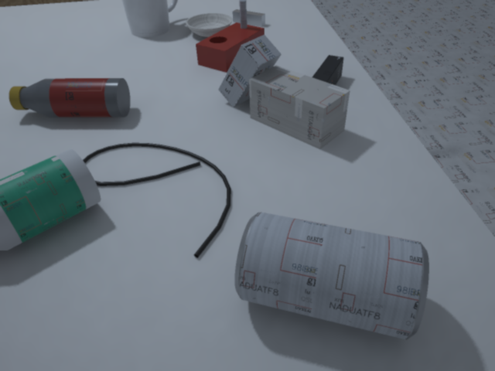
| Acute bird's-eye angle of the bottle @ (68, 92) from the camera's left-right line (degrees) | 3 |
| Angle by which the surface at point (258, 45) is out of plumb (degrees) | 57 |
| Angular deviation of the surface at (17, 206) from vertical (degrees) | 38 |
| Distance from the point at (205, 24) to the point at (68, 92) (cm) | 35.1 |
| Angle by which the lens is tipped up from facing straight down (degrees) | 50 |
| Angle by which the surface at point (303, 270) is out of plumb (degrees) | 47 |
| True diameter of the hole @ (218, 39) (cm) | 2.8 |
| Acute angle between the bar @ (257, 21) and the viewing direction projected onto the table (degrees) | 58 |
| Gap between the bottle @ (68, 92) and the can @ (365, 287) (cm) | 27.2 |
